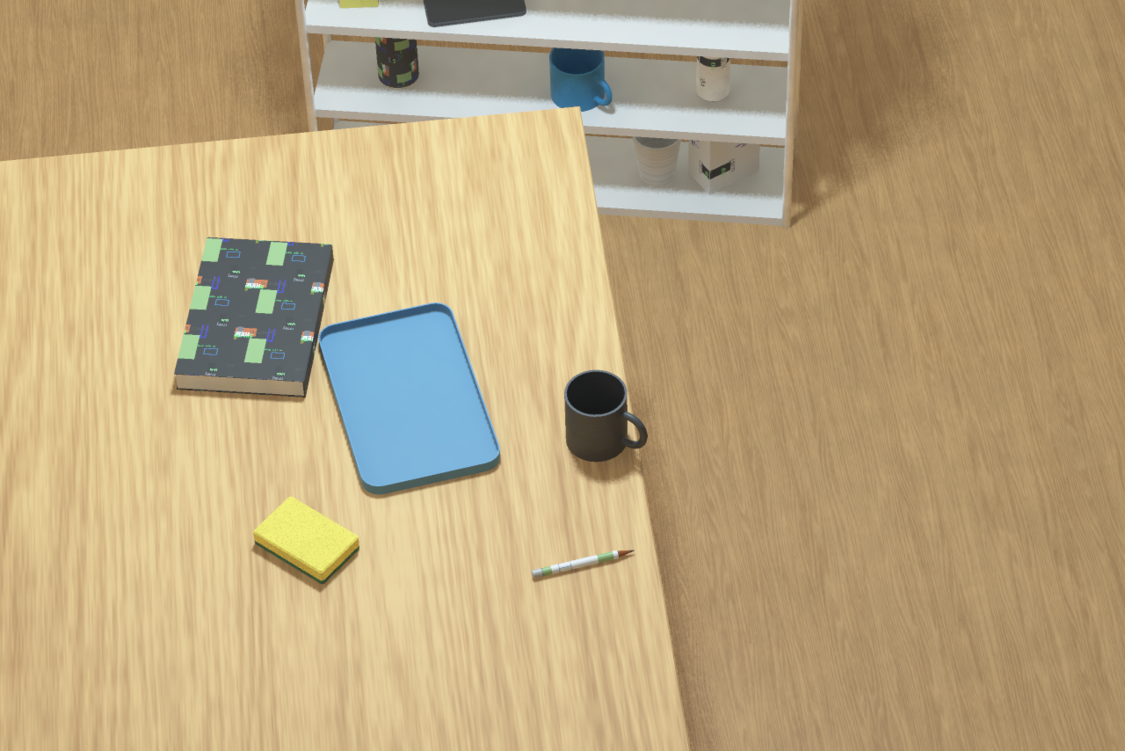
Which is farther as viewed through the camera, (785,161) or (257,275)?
(785,161)

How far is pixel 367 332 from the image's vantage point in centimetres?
435.6

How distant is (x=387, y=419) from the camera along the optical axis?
4.252 meters

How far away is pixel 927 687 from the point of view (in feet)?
15.576

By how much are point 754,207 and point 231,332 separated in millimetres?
1314

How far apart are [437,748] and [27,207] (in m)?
1.086

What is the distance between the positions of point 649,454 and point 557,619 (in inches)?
41.24

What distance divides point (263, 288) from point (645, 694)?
81.8cm

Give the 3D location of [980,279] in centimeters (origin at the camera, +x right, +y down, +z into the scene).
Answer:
(66.7, -15.4, 528.8)

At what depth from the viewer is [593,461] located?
420.0 cm

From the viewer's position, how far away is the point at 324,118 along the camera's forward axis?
5572 mm

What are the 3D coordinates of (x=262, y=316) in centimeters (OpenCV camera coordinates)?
(-39.3, -7.8, 434.3)

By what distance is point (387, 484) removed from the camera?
163.88 inches

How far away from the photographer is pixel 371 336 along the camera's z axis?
14.276 feet

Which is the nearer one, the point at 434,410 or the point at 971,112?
the point at 434,410

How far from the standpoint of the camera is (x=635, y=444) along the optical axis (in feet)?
13.711

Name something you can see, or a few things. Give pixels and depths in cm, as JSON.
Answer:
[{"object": "book", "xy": [255, 317], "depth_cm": 434.1}, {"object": "tray", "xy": [409, 398], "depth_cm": 427.6}]
